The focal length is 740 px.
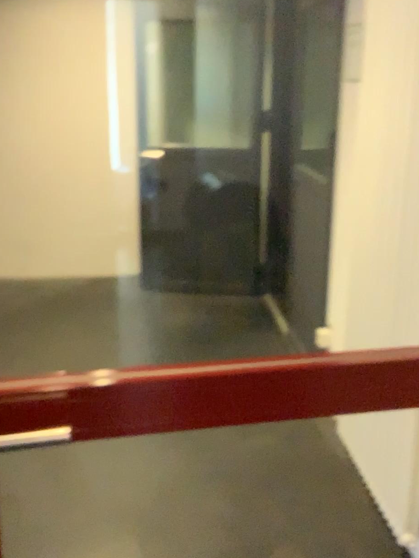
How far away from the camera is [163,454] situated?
314 cm

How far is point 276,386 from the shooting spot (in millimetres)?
1155

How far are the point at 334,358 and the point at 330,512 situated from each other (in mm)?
1710

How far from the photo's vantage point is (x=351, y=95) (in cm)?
241

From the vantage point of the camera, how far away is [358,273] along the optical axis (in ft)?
7.98

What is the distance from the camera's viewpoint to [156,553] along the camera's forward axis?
2446mm

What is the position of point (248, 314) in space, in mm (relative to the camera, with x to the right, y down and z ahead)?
(260, 234, 4856)

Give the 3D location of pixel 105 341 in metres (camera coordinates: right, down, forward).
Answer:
(-0.61, 0.37, 4.38)

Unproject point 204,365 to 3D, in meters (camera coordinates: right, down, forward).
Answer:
(-0.01, 0.13, 1.12)

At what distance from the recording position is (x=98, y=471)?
2.98 meters

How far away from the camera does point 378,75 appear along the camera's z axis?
2.28 m

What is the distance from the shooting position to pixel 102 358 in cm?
404

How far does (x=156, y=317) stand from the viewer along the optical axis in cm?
488
